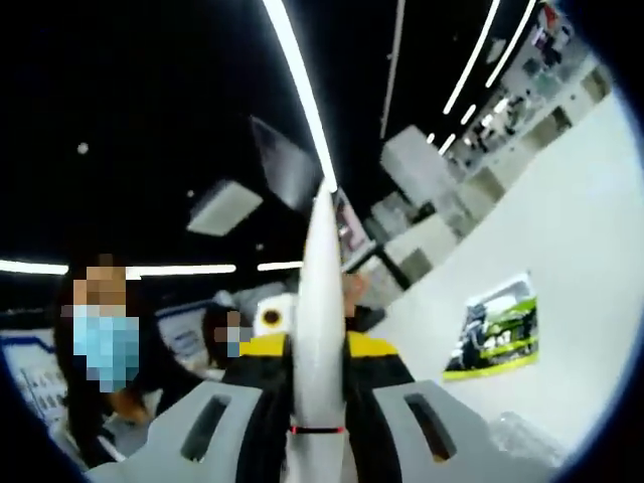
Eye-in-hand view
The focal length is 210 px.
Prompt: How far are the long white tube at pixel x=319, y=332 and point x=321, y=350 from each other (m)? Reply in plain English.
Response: Roughly 0.009 m in a straight line.

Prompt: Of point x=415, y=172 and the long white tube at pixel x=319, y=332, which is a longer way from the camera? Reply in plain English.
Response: Probably point x=415, y=172.

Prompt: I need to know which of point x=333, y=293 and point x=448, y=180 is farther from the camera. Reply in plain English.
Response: Looks like point x=448, y=180.

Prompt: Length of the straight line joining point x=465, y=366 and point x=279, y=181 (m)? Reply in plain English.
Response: They're about 1.164 m apart.

